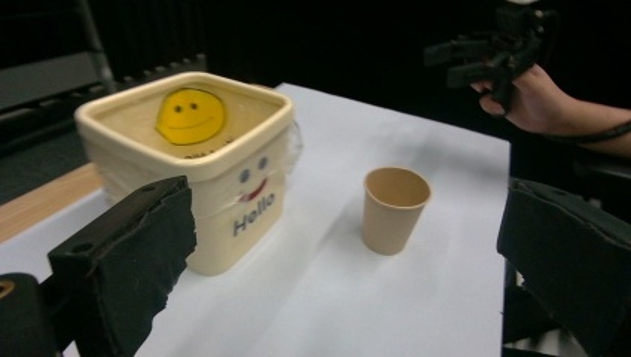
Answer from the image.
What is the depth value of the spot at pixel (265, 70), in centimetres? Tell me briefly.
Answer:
The camera is separated from the spot at pixel (265, 70) by 149.7 cm.
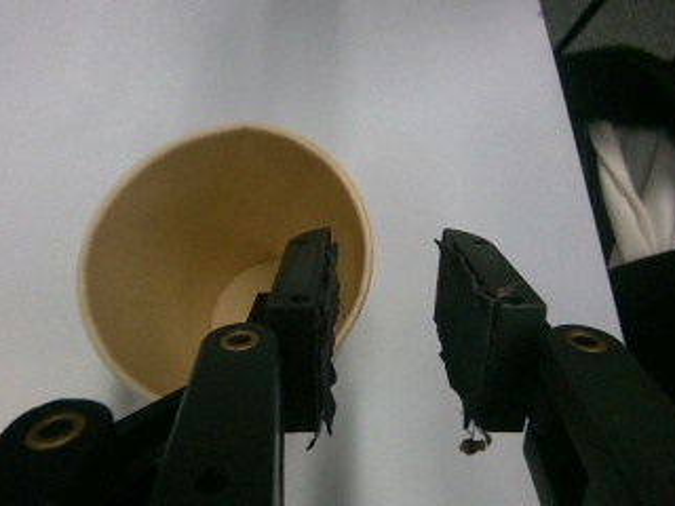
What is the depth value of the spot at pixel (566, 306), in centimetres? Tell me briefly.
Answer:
The camera is separated from the spot at pixel (566, 306) by 18.6 cm.
